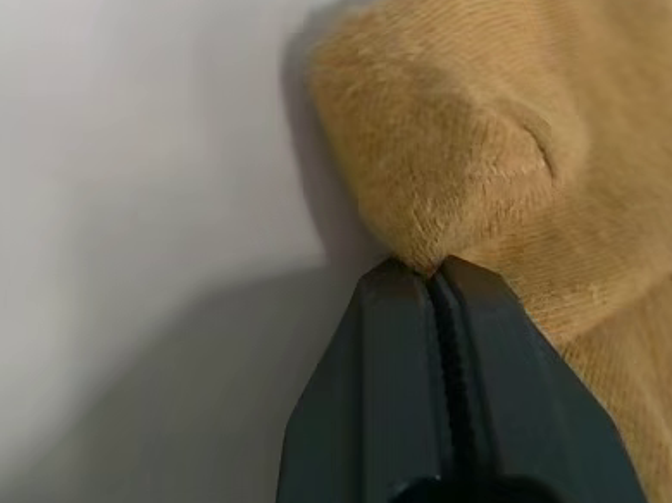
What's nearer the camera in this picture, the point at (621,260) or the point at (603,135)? the point at (621,260)
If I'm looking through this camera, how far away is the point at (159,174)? 0.09 meters
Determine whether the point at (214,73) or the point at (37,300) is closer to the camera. the point at (37,300)
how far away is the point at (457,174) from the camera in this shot 0.09 meters
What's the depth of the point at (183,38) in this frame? 0.09 meters
